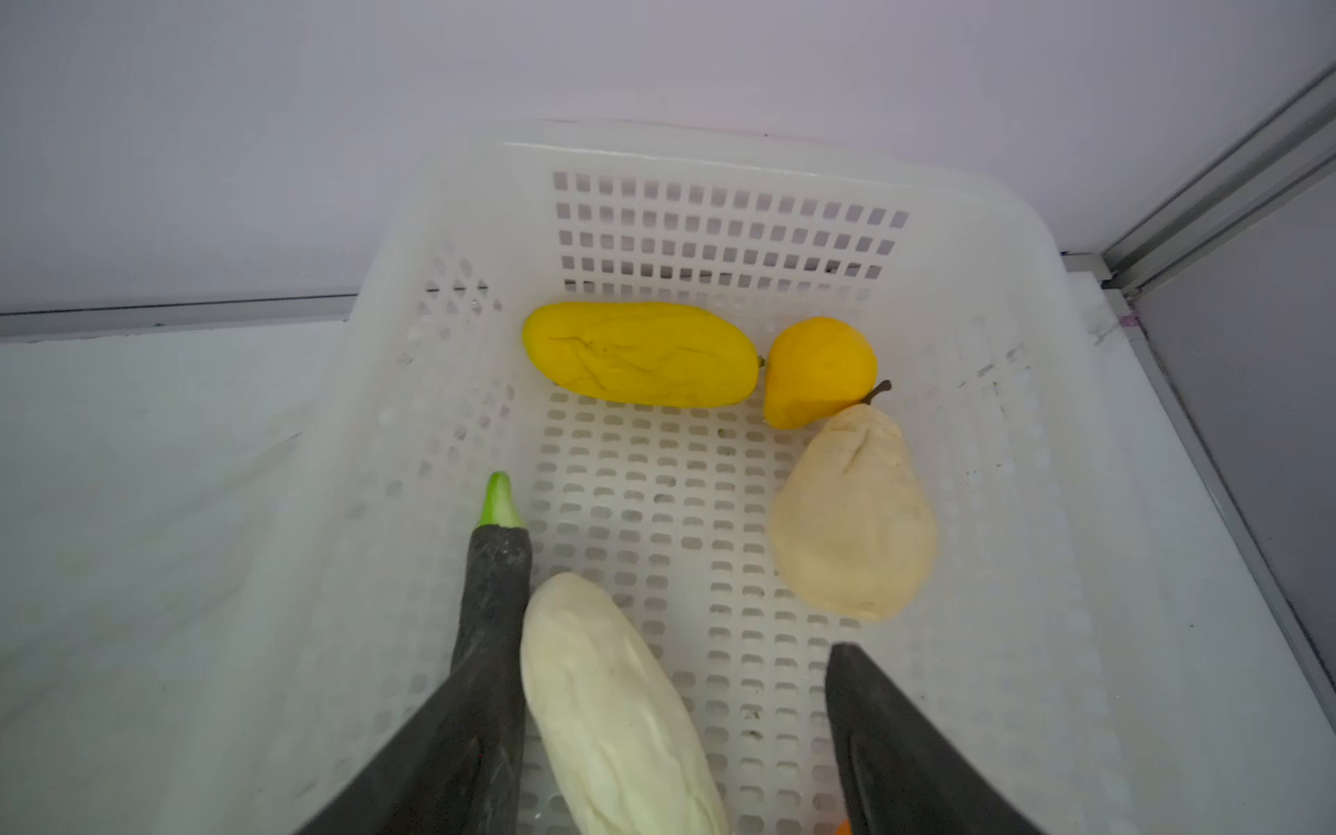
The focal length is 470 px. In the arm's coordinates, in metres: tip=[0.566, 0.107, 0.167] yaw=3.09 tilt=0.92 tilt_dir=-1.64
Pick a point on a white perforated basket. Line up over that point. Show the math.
White perforated basket: at (762, 230)
Going straight down, the gripper lands at: (650, 658)
Error right in the picture ≈ 0.054 m
Error up in the picture ≈ 0.174 m
Picture right, in the arm's axes = (cos(yaw), sin(yaw)) = (cos(3.09), sin(3.09)) = (-0.999, 0.052)
Picture up, in the arm's axes = (-sin(yaw), cos(yaw)) = (-0.052, -0.999)
Move = error right × picture right + error up × picture up = 0.054 × (-0.999, 0.052) + 0.174 × (-0.052, -0.999) = (-0.063, -0.171) m
Target = tip + move = (0.566, 0.107) + (-0.063, -0.171) = (0.503, -0.064) m
Distance to move = √((-0.063)² + (-0.171)²) = 0.182 m
Lined up already (within 0.02 m)? 0.182 ≥ 0.02, so no
